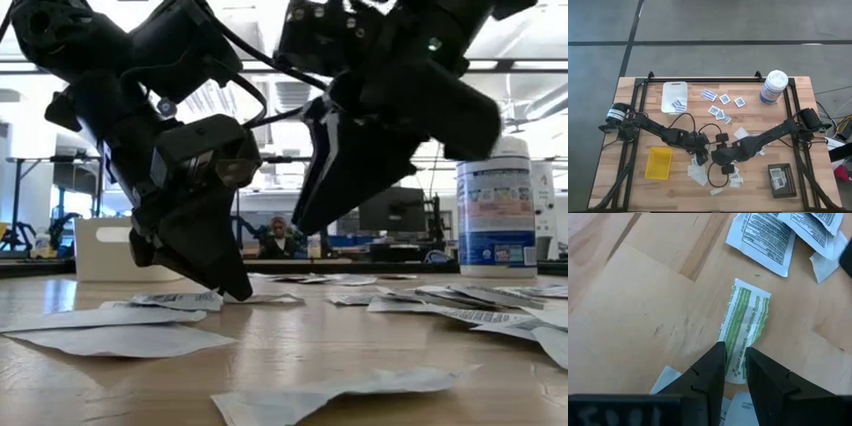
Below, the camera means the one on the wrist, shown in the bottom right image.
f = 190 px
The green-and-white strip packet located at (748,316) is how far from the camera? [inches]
4.4
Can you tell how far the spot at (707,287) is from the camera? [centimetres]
10.9
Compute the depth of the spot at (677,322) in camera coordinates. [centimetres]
10.2
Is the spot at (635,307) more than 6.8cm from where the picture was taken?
Yep.
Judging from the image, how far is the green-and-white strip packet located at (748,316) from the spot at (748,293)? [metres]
0.014
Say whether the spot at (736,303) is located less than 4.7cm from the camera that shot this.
Nope.
